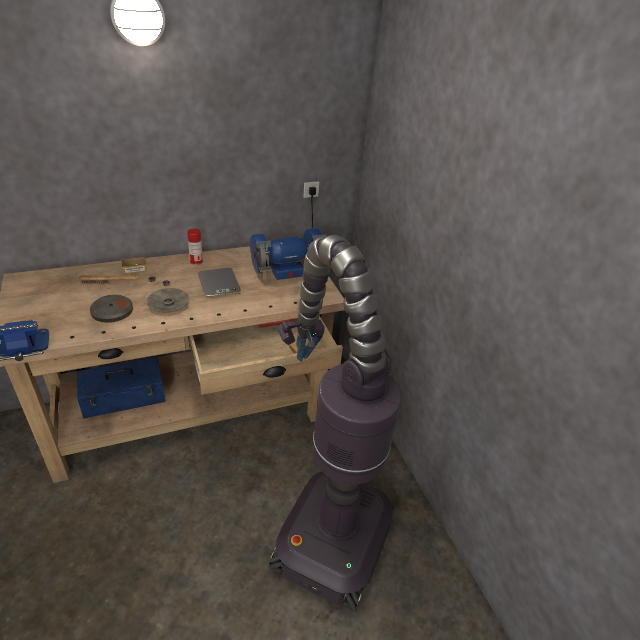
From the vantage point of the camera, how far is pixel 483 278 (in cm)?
188.0

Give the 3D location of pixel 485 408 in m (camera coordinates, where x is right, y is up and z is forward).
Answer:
(0.659, -0.352, 1.996)

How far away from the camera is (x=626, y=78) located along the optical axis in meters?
1.24

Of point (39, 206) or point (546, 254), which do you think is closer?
point (546, 254)

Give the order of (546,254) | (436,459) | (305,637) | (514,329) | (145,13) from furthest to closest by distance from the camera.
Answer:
(436,459) → (305,637) → (145,13) → (514,329) → (546,254)

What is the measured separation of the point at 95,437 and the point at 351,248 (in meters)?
1.68

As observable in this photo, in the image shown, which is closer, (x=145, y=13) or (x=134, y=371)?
(x=145, y=13)

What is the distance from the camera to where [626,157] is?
1273 millimetres

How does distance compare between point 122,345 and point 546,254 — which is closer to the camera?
point 546,254

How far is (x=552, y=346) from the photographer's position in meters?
1.61

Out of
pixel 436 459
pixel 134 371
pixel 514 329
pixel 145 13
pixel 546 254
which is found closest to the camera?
pixel 546 254

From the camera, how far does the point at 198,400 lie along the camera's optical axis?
2670mm

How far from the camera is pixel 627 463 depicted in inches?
55.69

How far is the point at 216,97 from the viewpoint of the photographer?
222.9cm

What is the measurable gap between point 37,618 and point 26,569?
23.1cm

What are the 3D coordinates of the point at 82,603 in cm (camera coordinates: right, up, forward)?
(-98.1, -117.1, 207.1)

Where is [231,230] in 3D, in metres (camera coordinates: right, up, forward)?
(-0.467, 0.473, 2.649)

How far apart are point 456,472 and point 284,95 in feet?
6.25

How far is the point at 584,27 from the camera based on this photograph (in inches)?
52.20

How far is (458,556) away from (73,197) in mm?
2428

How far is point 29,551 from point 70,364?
873mm

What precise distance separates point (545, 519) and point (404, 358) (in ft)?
3.34

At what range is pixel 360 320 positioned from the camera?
5.207 feet
